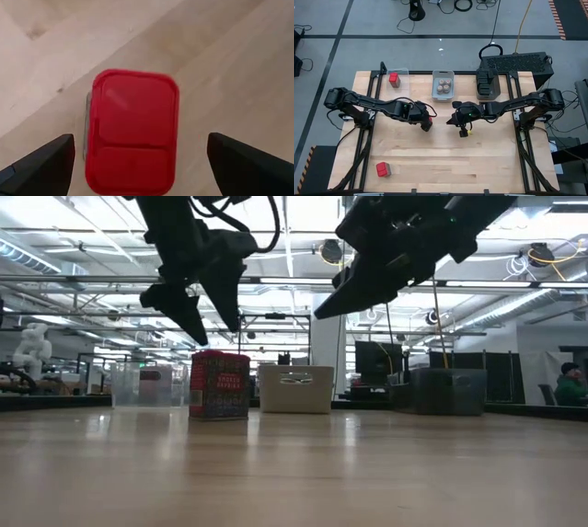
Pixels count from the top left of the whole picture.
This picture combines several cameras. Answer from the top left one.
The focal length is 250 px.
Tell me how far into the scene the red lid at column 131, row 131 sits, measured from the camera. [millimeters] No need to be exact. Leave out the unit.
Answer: 126
